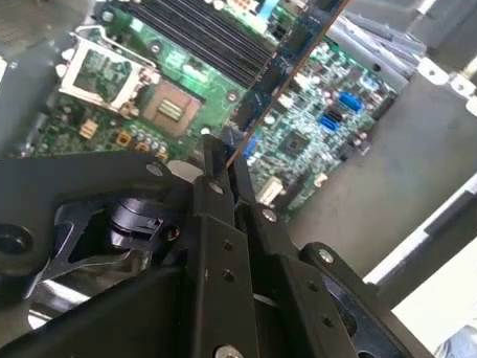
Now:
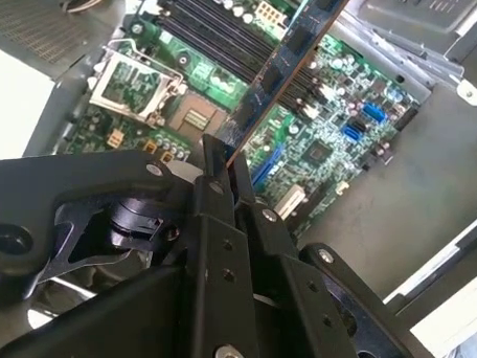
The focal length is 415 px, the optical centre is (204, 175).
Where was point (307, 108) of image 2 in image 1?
[282, 97]
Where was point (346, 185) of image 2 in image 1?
[325, 177]
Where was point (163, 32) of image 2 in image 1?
[134, 20]
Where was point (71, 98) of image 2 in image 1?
[41, 87]
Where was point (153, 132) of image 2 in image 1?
[127, 122]
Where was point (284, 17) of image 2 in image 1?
[255, 3]
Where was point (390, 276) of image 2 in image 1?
[363, 265]
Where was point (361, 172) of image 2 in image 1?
[339, 163]
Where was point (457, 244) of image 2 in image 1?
[426, 230]
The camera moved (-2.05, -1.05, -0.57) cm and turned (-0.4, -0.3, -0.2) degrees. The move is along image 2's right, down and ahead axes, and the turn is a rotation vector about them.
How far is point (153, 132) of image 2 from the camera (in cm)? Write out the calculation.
Match in image 1: (127, 122)
Lens distortion: small
With the camera's turn undone = (127, 122) rotated by (0.4, 0.3, 0.2) degrees = (129, 119)
Parallax in x = 129 - 153 = -24 px
Pixels from centre = 129 - 204 = -75 px
Depth = (focal length * move right - pixels from centre * move ahead) / parallax = (415 * (-2.05) - (-75) * (-0.57)) / (-24) = (-850.75 - 42.75) / (-24) = -893.5 / (-24) = 37.2 cm
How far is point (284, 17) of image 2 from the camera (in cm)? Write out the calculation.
Match in image 1: (255, 3)
Lens distortion: small
With the camera's turn undone = (255, 3) rotated by (0.4, 0.3, 0.2) degrees = (258, 0)
Parallax in x = 258 - 284 = -26 px
Pixels from centre = 258 - 204 = 54 px
Depth = (focal length * move right - pixels from centre * move ahead) / parallax = (415 * (-2.05) - 54 * (-0.57)) / (-26) = (-850.75 - (-30.78)) / (-26) = -819.97 / (-26) = 31.5 cm
